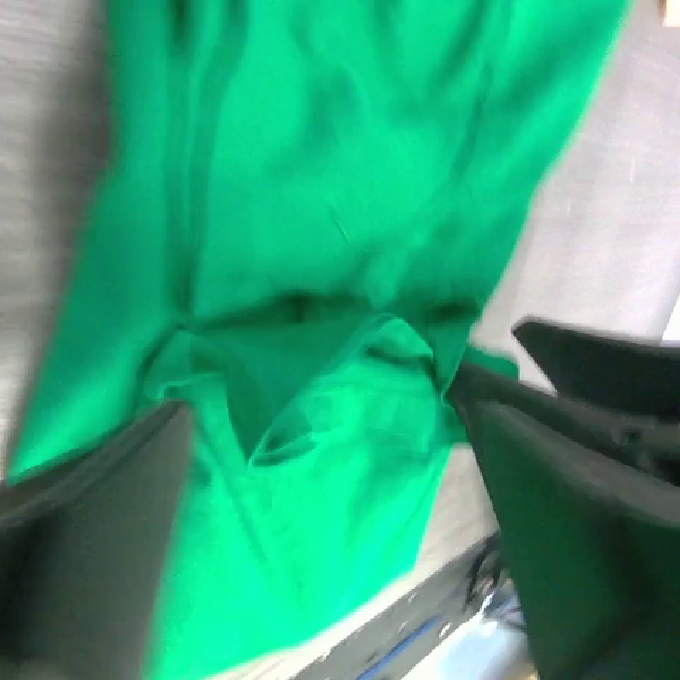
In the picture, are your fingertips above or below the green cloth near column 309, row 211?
below

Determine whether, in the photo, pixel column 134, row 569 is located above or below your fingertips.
below

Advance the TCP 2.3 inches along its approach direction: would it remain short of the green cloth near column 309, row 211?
yes

